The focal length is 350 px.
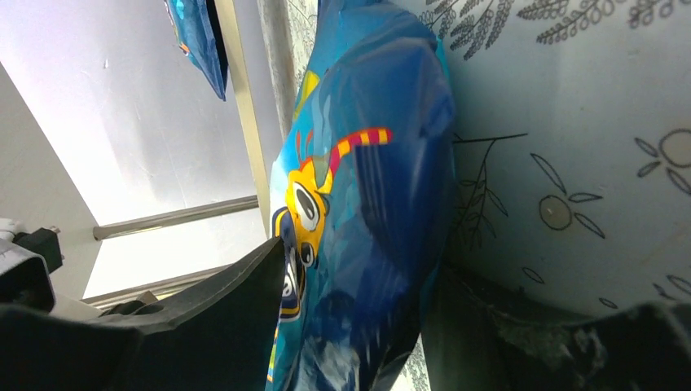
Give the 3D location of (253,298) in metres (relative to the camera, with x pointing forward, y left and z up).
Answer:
(0.100, 0.027, -0.028)

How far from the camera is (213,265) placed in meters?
0.749

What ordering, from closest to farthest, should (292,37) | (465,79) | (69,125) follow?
(465,79), (292,37), (69,125)

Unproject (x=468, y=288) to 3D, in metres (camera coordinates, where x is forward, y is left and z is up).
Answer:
(0.087, -0.029, -0.022)

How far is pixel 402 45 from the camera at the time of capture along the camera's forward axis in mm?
90

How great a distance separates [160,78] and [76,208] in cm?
26.4

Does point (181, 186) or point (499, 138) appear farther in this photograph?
point (181, 186)

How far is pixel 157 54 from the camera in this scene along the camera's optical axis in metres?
0.618

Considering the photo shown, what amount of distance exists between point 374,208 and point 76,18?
734 mm

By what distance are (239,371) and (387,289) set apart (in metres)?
0.043

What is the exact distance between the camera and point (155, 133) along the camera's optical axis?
25.72 inches

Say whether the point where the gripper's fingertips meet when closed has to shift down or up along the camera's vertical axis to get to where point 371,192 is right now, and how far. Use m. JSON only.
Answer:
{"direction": "up", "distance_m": 0.020}

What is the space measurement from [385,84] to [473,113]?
0.091 ft

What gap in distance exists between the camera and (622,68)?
56 mm

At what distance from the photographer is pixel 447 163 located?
0.288ft

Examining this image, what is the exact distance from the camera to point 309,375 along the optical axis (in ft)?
0.370

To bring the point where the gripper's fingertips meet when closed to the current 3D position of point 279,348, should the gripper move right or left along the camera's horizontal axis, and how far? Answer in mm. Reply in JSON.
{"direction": "left", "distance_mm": 25}

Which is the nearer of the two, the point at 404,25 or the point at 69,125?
the point at 404,25

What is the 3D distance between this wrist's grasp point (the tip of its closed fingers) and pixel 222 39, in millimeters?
260

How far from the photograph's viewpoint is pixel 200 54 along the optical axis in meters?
0.319

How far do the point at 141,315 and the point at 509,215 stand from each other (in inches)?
3.40

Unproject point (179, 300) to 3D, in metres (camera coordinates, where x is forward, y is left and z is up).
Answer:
(0.080, 0.039, -0.023)

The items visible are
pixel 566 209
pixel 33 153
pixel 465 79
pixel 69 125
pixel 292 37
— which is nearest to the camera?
pixel 566 209

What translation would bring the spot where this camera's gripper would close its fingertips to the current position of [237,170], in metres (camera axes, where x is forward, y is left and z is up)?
(0.562, 0.224, 0.077)

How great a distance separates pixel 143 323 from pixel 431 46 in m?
0.093

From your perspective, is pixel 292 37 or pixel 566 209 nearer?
pixel 566 209

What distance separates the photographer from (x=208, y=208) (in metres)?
0.608
